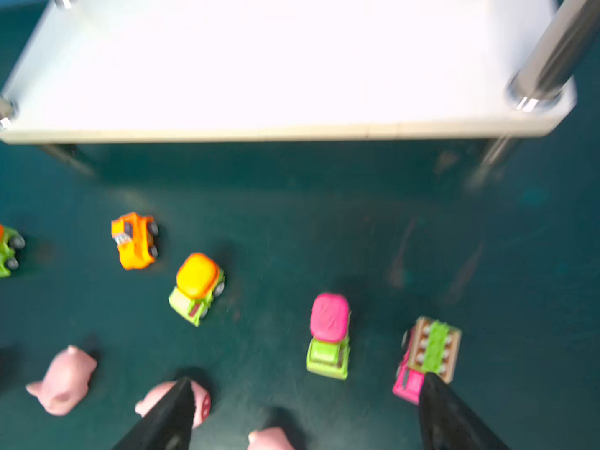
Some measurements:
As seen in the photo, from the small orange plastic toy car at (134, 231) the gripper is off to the right.
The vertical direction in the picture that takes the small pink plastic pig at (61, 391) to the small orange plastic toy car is up.
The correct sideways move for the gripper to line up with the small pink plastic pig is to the left.
